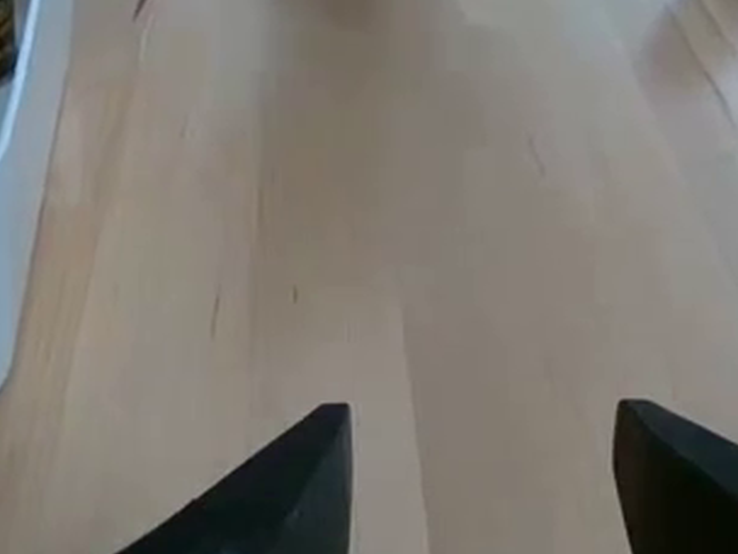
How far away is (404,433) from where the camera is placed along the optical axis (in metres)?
0.22

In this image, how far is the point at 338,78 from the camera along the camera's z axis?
13.01 inches

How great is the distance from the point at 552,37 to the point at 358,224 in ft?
0.64

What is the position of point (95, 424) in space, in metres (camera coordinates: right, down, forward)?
(-0.069, 0.037, 0.200)

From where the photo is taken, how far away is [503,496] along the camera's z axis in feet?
0.71

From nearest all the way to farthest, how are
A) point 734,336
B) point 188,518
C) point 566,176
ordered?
point 188,518 < point 734,336 < point 566,176

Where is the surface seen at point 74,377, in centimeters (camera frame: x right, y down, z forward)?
(-7.7, 2.6, 20.8)

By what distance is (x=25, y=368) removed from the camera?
206 mm

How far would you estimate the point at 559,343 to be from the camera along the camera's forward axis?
261mm

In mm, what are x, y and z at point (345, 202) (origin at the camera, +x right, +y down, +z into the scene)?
(-8, -26, 281)

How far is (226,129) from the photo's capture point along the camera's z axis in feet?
0.95

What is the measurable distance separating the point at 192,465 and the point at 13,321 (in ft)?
0.18

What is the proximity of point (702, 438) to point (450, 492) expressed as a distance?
0.13 m

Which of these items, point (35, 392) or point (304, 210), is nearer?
point (35, 392)

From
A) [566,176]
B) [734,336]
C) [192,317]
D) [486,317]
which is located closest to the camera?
[192,317]

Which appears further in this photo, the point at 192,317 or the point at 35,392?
the point at 192,317

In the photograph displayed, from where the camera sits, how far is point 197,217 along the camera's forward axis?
0.26 meters

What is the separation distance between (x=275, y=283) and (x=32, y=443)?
85 millimetres

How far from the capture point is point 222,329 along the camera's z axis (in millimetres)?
230

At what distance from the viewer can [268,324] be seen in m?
0.24

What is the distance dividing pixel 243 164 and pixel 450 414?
0.12 meters

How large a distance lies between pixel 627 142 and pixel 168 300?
8.91 inches
